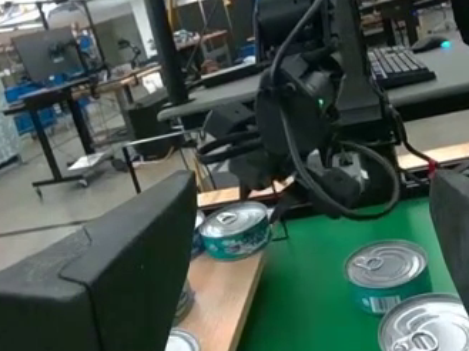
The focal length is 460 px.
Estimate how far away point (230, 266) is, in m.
0.523
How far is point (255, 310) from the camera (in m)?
0.507
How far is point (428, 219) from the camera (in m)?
0.598
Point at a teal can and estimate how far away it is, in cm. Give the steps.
Pixel: (235, 227)
Endpoints: (204, 242), (268, 220)
Span in the image = √((268 − 204)² + (242 − 220)²) = 68 px
Real span ≈ 8.0 cm
Depth = focal length × real span ÷ span in the image = 460 × 8.0 ÷ 68 = 54.1 cm
